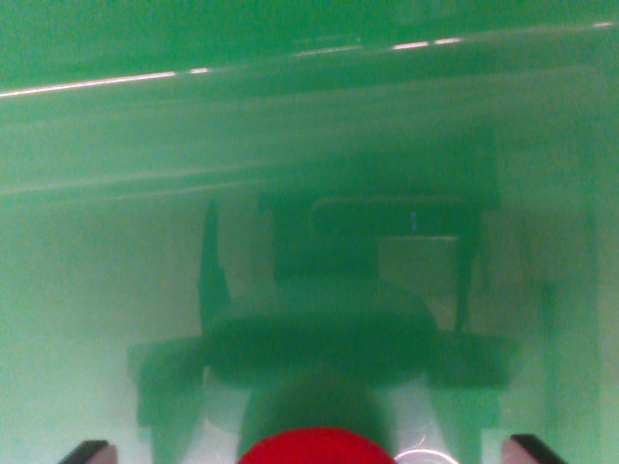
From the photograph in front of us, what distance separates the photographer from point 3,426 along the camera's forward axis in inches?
7.95
